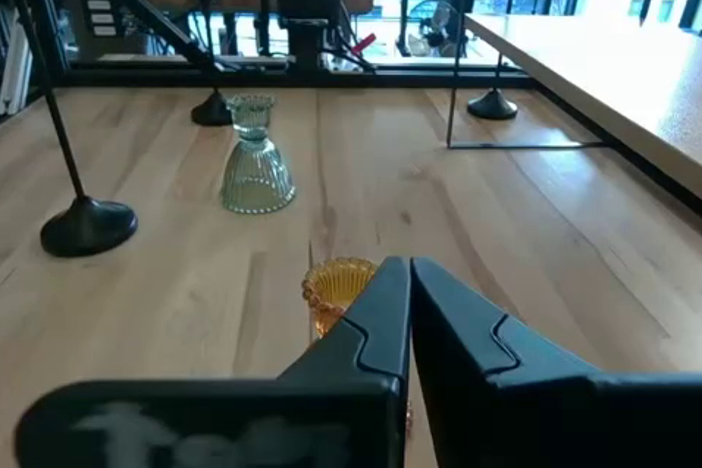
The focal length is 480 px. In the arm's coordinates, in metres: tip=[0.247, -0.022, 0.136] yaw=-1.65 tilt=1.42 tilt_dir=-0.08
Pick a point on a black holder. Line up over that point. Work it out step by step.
Black holder: at (91, 228)
Where the gripper would land: below the image
Offset right in the image ≈ -0.225 m
Offset up in the image ≈ 0.222 m
Image right, in the arm's axes = (cos(yaw), sin(yaw)) = (cos(-1.65), sin(-1.65)) = (-0.079, -0.997)
Image up, in the arm's axes = (-sin(yaw), cos(yaw)) = (0.997, -0.079)
Move = offset right × image right + offset up × image up = -0.225 × (-0.079, -0.997) + 0.222 × (0.997, -0.079) = (0.239, 0.207) m
New position = tip + move = (0.247, -0.022) + (0.239, 0.207) = (0.486, 0.185) m
Distance to move = √(0.239² + 0.207²) = 0.316 m
Lined up before the move (within 0.02 m)? 0.316 ≥ 0.02, so no
